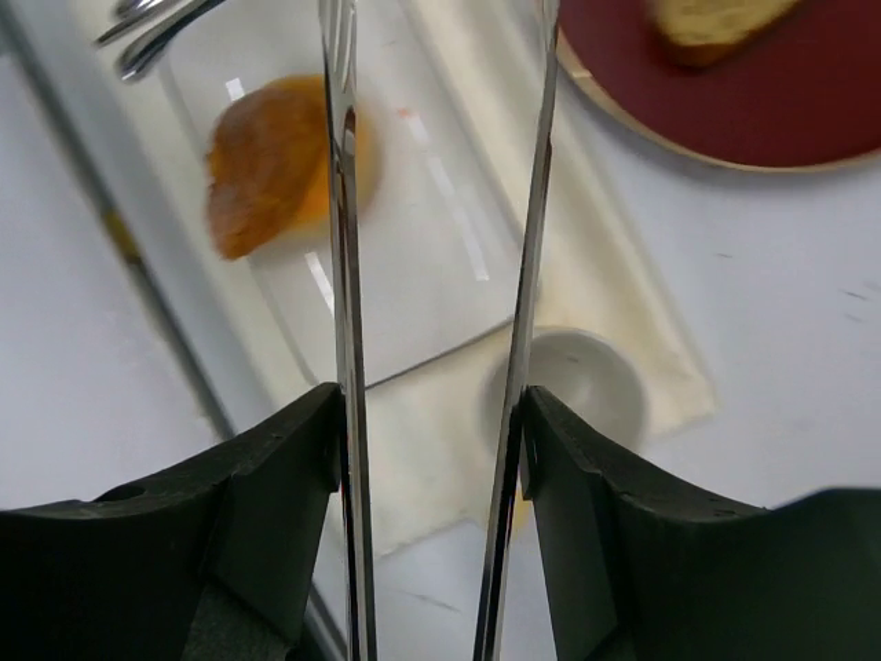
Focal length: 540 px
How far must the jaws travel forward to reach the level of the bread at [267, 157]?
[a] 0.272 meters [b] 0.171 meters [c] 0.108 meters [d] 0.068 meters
b
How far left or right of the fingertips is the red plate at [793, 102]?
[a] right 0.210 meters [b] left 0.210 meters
a
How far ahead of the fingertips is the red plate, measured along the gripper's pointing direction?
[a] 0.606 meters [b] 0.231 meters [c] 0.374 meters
b
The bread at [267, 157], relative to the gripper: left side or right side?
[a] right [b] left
b
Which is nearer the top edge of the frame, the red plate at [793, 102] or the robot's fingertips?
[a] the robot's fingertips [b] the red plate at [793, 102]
b
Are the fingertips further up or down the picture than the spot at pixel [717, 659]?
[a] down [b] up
b
